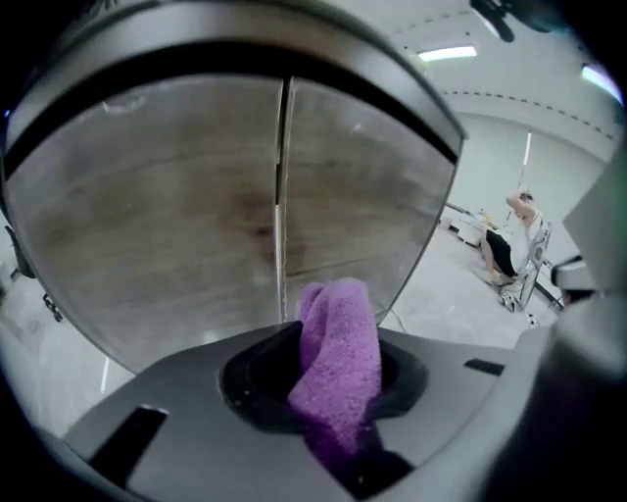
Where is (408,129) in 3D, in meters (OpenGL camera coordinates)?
(0.121, 0.158, -0.143)

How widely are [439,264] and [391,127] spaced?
5.160 feet

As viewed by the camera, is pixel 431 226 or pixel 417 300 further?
pixel 417 300

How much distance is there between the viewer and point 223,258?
137mm

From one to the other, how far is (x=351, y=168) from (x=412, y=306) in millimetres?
906

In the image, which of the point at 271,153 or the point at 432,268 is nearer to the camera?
the point at 271,153

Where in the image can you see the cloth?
(337, 358)

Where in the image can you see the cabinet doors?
(158,216)

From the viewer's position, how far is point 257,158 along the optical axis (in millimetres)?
104

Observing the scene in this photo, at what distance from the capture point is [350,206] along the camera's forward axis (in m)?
0.174

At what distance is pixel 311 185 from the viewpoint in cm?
13.9

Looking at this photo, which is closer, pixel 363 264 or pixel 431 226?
pixel 363 264

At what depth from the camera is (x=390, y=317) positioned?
680 millimetres

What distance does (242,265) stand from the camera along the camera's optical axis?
15.1cm

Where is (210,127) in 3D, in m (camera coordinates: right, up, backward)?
(-0.077, 0.090, -0.075)

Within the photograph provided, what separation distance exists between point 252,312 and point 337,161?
221 mm

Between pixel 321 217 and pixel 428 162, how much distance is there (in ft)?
0.700

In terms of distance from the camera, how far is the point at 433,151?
0.596ft

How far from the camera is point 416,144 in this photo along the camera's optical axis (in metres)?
0.162
